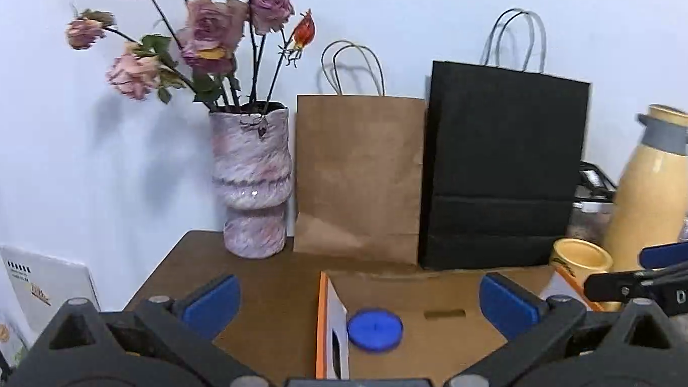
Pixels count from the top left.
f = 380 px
Query: If a pan meant to centre the black paper bag at (503, 137) went the wrong way, which edge of the view would the black paper bag at (503, 137) drift toward, right or left?
Result: right
Query: If you faced the camera, which of your ears, right or left, would be farther from the black paper bag at (503, 137)?
Result: right
